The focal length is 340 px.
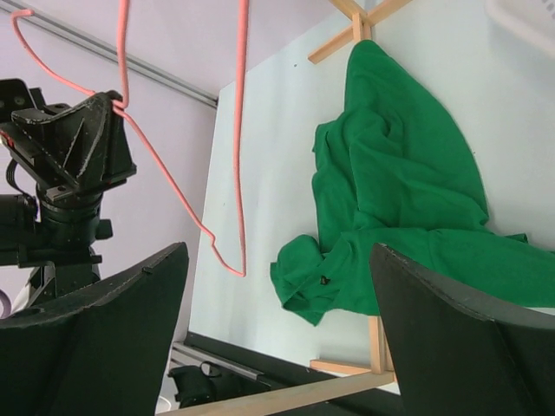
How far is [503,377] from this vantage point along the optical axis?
62 millimetres

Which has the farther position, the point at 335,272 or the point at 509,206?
the point at 335,272

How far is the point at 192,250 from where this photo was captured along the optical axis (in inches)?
38.49

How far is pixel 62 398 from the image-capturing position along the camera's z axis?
69 millimetres

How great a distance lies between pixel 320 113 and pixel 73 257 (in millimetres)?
496

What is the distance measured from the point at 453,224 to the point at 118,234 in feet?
2.541

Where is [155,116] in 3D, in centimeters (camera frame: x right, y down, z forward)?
(-36.0, -26.9, 96.5)

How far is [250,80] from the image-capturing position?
91.2cm

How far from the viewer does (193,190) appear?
101.5 cm

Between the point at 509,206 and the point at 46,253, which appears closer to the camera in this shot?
the point at 46,253

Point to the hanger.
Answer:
[239, 131]

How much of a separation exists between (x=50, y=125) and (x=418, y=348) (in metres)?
0.324

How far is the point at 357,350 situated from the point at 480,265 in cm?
22.9

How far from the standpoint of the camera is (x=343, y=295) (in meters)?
0.470

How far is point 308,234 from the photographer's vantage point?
2.072 ft

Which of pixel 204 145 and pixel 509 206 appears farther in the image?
pixel 204 145

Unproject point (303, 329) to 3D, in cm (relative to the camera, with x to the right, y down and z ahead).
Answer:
(3.9, 20.9, 59.2)

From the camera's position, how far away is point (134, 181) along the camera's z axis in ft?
2.972
